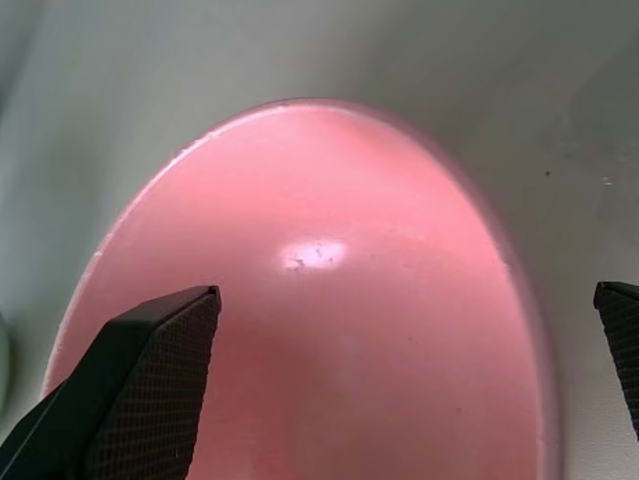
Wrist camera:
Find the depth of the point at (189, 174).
In this image, the depth of the point at (189, 174) is roughly 14.1 cm.
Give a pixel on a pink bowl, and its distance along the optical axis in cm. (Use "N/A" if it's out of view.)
(373, 378), 14.7 cm
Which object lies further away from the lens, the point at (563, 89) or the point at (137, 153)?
Of the point at (563, 89) and the point at (137, 153), the camera is farther from the point at (137, 153).
